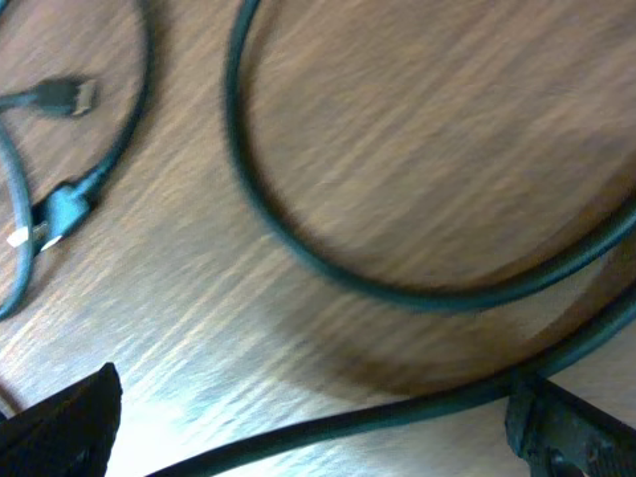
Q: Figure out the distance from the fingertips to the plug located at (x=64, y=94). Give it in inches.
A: 6.3 inches.
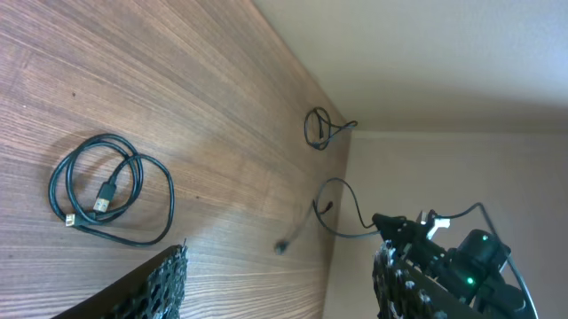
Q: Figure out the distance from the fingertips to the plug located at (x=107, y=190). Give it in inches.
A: 11.6 inches.
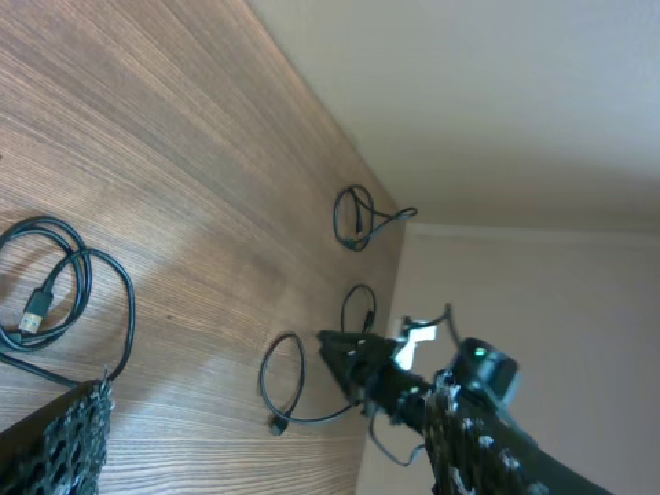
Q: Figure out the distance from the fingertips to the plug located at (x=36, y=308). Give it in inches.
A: 11.4 inches.
